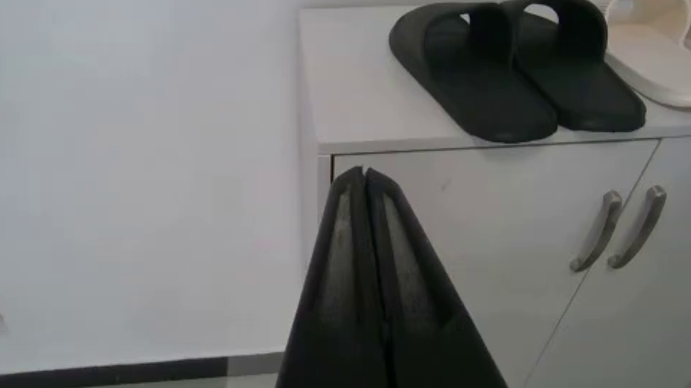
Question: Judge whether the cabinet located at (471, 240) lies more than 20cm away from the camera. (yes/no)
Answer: yes

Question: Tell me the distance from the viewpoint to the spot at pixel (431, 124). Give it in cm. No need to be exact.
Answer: about 30cm

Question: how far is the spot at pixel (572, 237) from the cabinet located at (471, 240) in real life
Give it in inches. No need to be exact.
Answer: about 3in

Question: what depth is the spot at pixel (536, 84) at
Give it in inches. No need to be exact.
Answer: about 13in

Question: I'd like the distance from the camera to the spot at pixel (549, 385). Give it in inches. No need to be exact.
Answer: about 22in

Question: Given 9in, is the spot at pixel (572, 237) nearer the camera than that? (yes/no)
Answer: no

